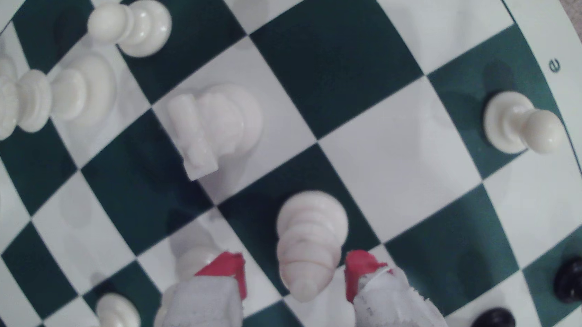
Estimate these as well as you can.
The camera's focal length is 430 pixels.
Prompt: Where in the image can you see a white pawn?
Response: column 523, row 126

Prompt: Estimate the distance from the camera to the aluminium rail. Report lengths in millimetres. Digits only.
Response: not visible

Prompt: Can the camera see the white knight right now?
Response: yes

Prompt: How far away from the viewer does point column 315, row 64 sit in millimetres? Digits only.
Response: 120

